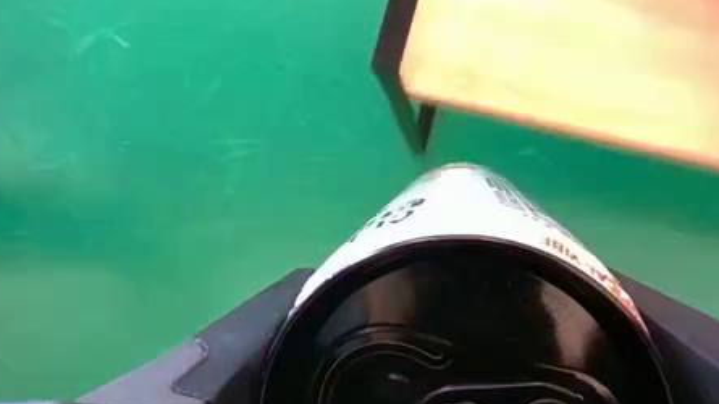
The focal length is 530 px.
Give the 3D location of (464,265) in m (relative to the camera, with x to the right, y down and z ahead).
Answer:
(0.014, 0.009, 0.070)

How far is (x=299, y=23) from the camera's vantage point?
399 millimetres

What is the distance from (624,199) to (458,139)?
0.12 m

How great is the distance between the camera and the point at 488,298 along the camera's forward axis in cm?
6.9

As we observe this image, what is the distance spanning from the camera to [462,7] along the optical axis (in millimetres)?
224

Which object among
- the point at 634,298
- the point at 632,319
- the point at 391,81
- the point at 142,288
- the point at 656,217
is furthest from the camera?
the point at 142,288

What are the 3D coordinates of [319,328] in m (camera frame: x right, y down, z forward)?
(-0.005, 0.018, 0.073)

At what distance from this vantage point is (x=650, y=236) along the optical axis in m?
0.33

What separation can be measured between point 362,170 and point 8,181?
0.29 metres

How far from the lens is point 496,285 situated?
0.226 ft

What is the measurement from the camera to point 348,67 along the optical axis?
38.8cm

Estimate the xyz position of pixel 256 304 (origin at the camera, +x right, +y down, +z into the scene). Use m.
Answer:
(-0.017, 0.017, 0.088)

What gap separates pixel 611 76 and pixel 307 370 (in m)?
0.19

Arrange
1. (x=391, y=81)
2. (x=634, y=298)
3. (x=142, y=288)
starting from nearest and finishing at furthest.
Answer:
1. (x=634, y=298)
2. (x=391, y=81)
3. (x=142, y=288)

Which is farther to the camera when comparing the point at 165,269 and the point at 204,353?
the point at 165,269

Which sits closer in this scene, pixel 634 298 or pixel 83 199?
pixel 634 298

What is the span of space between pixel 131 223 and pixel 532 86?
1.049 ft

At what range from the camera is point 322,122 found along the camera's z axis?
38.8cm

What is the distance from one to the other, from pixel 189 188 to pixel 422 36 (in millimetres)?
242

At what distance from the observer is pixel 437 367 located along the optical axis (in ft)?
0.23

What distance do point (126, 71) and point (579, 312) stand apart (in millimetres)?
433

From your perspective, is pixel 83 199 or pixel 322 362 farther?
pixel 83 199

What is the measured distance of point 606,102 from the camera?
0.21 metres
